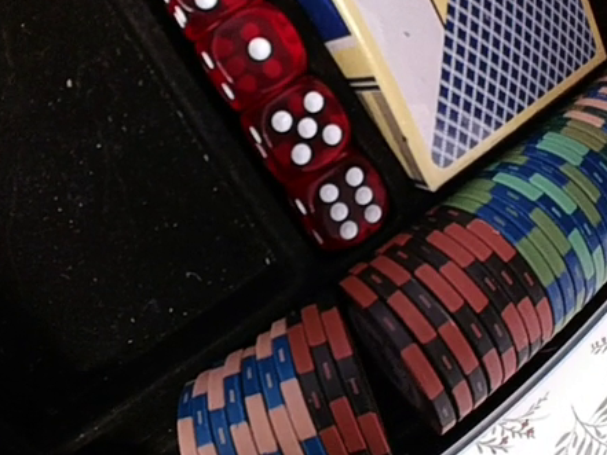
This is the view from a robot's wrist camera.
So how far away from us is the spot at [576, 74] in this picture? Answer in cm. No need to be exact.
9 cm.
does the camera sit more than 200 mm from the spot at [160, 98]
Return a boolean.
False
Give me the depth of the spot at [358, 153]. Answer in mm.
88 mm.
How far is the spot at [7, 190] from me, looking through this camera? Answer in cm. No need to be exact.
8 cm.
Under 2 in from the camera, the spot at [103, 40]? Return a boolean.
False
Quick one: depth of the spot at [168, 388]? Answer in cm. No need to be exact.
9 cm.
